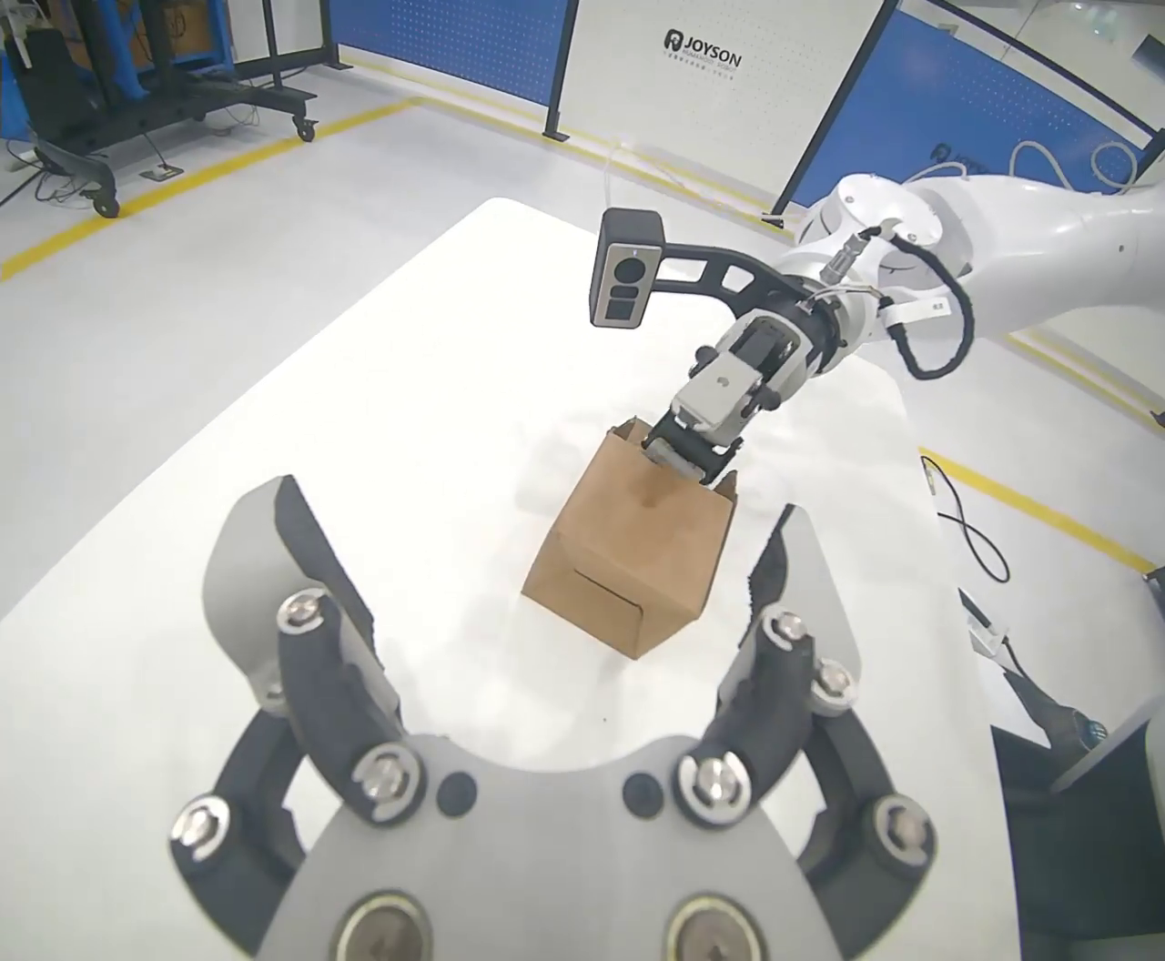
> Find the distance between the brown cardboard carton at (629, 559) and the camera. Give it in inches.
8.0
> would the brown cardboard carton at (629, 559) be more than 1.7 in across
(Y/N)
Y.
